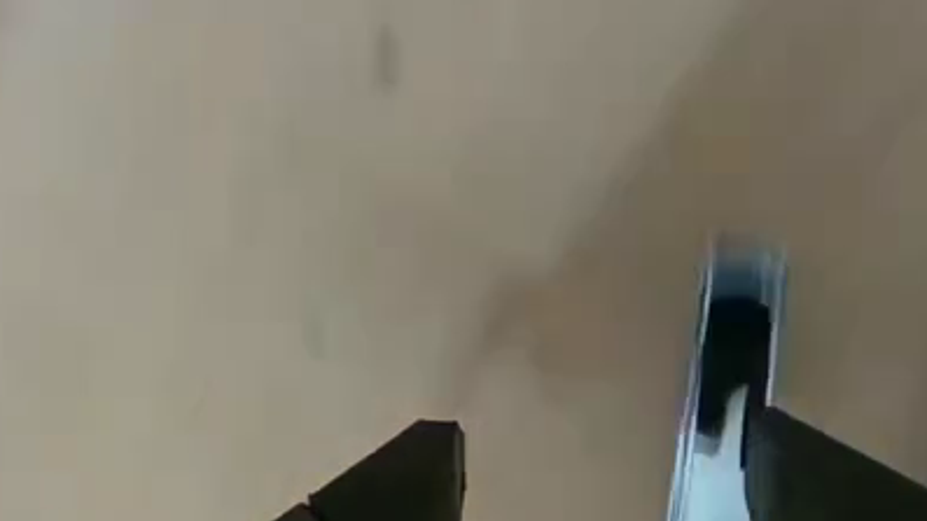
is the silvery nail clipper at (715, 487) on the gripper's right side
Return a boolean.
True
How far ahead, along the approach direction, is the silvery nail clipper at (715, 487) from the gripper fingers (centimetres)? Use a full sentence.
Along the gripper's pointing direction, the silvery nail clipper at (715, 487) lies ahead of the fingertips by 1.3 centimetres.
